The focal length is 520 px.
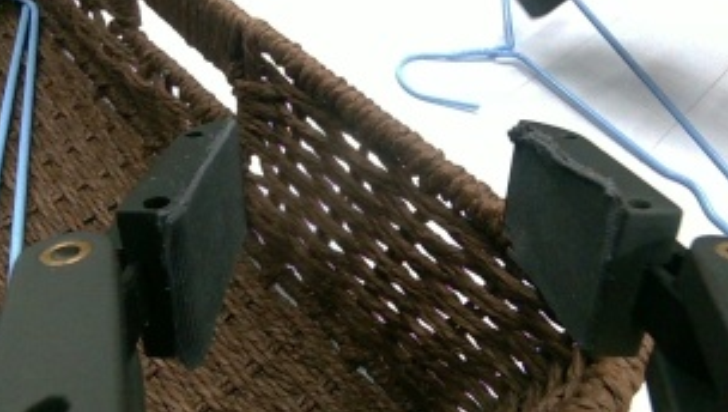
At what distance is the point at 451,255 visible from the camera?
15.2 cm

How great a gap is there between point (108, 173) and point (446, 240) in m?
0.185

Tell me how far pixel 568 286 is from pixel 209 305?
6.4 centimetres

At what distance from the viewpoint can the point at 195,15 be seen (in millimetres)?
187

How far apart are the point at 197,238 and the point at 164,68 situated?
0.556 feet

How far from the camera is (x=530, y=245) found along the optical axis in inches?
4.23

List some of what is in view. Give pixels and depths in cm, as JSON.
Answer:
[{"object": "basket", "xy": [336, 192], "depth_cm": 17.7}]

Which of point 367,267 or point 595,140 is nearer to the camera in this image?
point 367,267

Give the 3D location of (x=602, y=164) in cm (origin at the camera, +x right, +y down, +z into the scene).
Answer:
(4.1, -0.7, 9.2)

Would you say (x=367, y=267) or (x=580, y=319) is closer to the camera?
(x=580, y=319)

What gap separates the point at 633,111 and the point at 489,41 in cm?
11.4

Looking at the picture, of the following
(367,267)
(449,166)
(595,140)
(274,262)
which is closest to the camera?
(449,166)

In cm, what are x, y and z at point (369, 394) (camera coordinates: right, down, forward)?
(0.2, 7.7, 21.4)

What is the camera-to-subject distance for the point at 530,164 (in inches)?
4.17

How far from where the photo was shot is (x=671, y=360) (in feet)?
0.254

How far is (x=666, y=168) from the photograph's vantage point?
343 mm

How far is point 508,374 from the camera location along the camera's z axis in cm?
15.4

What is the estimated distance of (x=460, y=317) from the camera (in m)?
0.159
